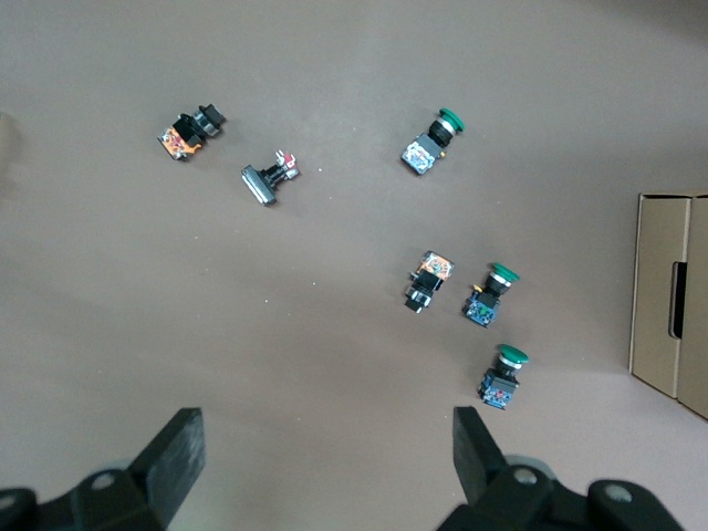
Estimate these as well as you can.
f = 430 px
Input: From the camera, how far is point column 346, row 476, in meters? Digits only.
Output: 0.597
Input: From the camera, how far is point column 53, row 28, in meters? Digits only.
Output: 0.512
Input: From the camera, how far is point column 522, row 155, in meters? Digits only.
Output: 0.535
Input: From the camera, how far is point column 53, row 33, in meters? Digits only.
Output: 0.513
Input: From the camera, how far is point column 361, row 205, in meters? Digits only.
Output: 0.543
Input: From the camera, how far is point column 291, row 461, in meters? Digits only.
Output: 0.594
